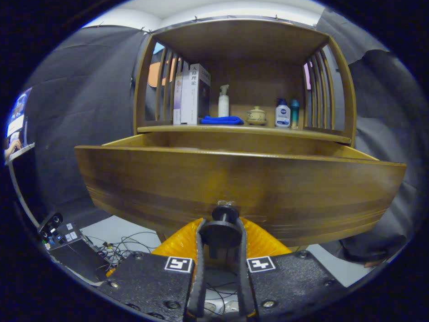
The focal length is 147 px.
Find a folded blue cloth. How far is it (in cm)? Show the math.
Pixel: (222, 120)
Endpoints: (200, 120), (243, 120)
Apparent size = 243 − 200 = 43 px
Real size ≈ 15.0 cm
Distance = focal length × real size ÷ apparent size = 147 × 15.0 ÷ 43 = 51.3 cm
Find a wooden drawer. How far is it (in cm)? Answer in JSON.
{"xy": [242, 185], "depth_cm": 12.9}
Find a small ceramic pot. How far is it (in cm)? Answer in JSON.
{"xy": [256, 115], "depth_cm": 52.1}
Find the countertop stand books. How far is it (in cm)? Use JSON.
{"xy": [192, 94], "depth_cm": 46.0}
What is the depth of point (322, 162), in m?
0.114
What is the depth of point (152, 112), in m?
1.019
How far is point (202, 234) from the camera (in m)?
0.103
